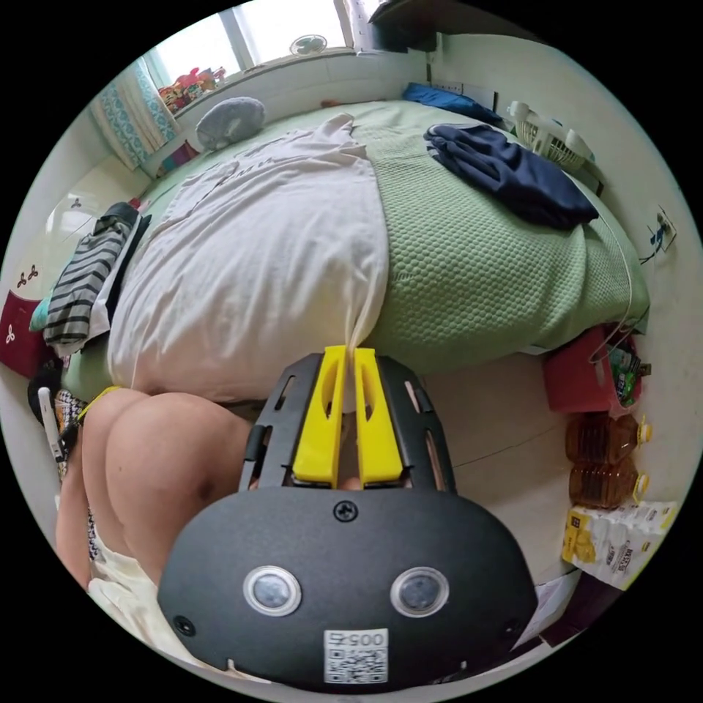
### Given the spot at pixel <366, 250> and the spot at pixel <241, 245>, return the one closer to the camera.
the spot at pixel <366, 250>

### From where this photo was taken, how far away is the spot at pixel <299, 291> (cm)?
19.4 cm

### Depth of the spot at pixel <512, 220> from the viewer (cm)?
18.5 cm

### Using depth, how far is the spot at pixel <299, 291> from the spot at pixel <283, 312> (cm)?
2.7 cm

